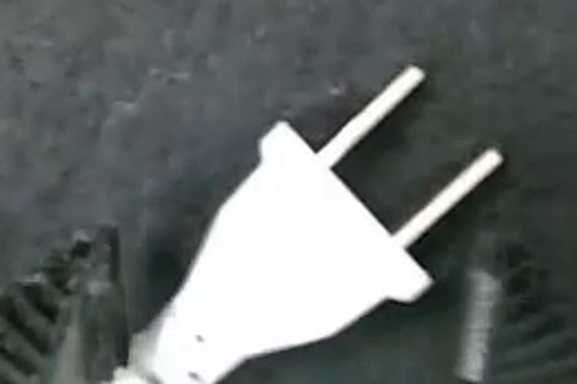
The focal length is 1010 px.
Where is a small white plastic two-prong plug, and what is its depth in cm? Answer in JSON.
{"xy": [294, 260], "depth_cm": 11.3}
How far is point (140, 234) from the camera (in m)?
0.125
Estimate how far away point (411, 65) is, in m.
0.113
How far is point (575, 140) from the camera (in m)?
0.112
